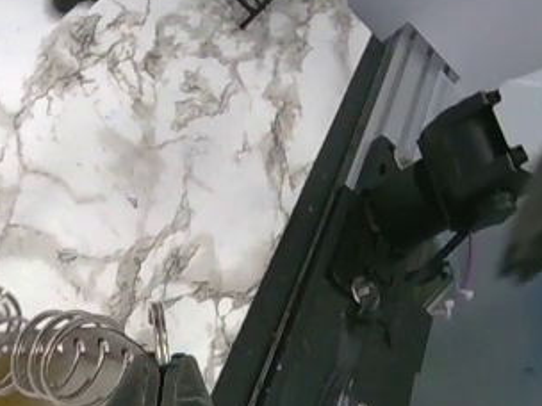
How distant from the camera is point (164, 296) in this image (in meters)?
0.439

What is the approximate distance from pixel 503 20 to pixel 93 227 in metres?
0.566

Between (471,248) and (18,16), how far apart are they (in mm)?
477

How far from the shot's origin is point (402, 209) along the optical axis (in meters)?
0.590

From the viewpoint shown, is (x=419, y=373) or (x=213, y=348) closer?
(x=213, y=348)

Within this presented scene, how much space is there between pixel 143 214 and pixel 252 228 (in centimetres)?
9.7

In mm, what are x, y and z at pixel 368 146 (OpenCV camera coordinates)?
(90, -51, 682)

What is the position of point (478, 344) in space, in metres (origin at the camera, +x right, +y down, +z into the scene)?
(0.189, 0.130, 0.650)

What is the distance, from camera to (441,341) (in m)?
0.615

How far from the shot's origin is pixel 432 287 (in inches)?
25.20

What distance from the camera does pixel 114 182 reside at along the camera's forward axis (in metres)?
0.455

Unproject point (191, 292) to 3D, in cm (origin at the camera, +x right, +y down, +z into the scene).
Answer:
(-5.2, 5.9, 45.5)

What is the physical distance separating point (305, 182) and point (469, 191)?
0.132 meters

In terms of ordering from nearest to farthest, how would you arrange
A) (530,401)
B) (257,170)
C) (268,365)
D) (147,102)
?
(268,365)
(147,102)
(257,170)
(530,401)

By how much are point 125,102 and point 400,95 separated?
1.185 feet

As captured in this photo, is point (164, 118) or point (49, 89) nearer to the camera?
point (49, 89)

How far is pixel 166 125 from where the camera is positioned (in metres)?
0.513

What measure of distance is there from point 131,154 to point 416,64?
44.7 cm

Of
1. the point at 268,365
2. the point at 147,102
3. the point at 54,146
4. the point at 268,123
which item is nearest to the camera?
the point at 54,146

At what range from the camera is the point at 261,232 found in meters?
0.528

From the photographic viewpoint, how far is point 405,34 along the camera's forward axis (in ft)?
2.739

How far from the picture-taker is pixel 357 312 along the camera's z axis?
1.812 ft

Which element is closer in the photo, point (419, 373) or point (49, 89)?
point (49, 89)
